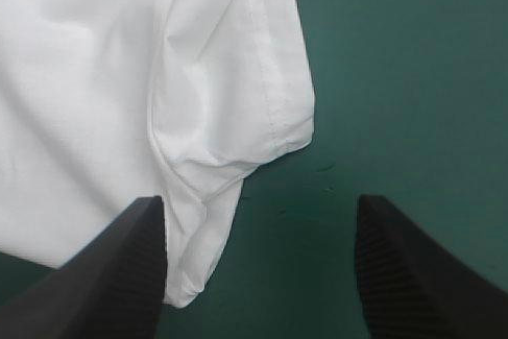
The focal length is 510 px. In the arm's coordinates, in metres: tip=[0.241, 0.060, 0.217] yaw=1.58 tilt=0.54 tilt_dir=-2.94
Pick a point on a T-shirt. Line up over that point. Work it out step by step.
T-shirt: at (112, 51)
Where the gripper would land: (282, 206)
Gap right in the picture ≈ -0.091 m
Gap up in the picture ≈ 0.079 m
Picture right, in the arm's axes = (cos(yaw), sin(yaw)) = (cos(1.58), sin(1.58)) = (-0.009, 1.000)
Picture up, in the arm's axes = (-sin(yaw), cos(yaw)) = (-1.000, -0.009)
Move = gap right × picture right + gap up × picture up = -0.091 × (-0.009, 1.000) + 0.079 × (-1.000, -0.009) = (-0.078, -0.092) m
New position = tip + move = (0.241, 0.060) + (-0.078, -0.092) = (0.163, -0.032) m
Distance to move = √((-0.078)² + (-0.092)²) = 0.121 m
Lined up to begin with (within 0.02 m)? 0.121 ≥ 0.02, so no
